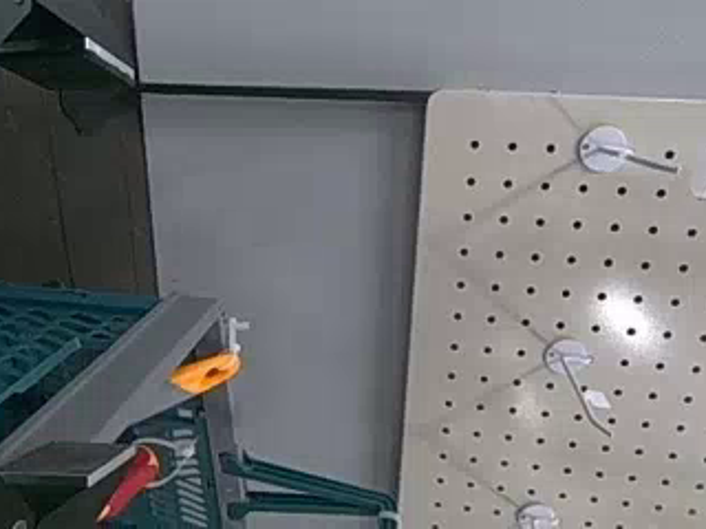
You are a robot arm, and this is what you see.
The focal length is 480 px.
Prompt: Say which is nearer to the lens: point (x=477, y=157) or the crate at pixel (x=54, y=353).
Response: crate at pixel (x=54, y=353)

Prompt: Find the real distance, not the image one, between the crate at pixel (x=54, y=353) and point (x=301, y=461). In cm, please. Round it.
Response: 34

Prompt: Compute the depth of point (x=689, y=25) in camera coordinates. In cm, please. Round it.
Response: 35

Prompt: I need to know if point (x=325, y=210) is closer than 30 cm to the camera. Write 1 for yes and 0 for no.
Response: 0

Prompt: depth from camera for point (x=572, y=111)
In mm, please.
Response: 353

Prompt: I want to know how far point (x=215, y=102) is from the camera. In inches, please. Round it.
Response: 17

